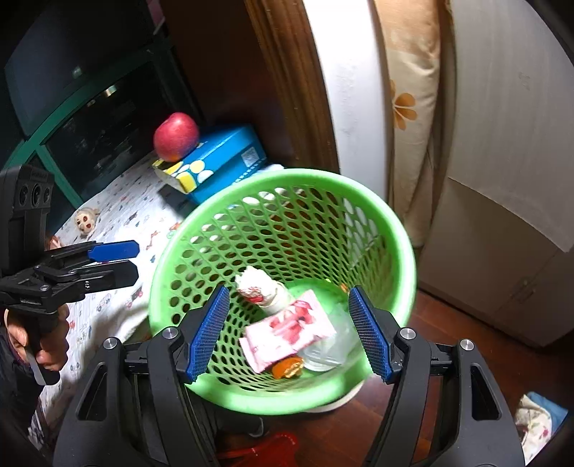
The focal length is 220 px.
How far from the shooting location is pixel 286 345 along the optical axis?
27.4 cm

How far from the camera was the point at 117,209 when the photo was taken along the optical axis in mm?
552

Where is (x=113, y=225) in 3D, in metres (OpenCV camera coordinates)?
(-0.506, -0.019, 0.491)

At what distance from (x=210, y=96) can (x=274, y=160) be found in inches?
8.19

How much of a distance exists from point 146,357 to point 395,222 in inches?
8.05

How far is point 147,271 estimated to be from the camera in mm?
308

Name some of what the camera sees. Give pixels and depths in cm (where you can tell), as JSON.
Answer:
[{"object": "crumpled paper cup", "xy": [260, 291], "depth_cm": 31.7}, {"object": "blue tissue box", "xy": [219, 157], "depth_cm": 32.7}, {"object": "clear plastic lid", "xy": [330, 345]}, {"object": "green mesh trash basket", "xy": [402, 251]}, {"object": "orange candy wrapper", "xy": [287, 368], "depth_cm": 25.5}, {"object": "red apple", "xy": [176, 134], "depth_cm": 31.2}]

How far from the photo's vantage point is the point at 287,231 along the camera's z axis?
1.130ft

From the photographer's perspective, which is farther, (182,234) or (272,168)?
(272,168)

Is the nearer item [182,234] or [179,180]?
[182,234]

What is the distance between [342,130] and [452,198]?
0.947ft

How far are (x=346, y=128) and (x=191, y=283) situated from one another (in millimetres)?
402

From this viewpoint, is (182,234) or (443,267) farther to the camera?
(443,267)

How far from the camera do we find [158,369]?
5.4 cm

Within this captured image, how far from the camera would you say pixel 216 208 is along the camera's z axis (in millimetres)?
286

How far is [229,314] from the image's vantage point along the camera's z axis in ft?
1.075

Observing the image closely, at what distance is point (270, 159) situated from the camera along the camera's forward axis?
39.5cm

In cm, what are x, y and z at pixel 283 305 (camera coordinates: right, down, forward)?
(-0.8, 11.5, 33.2)
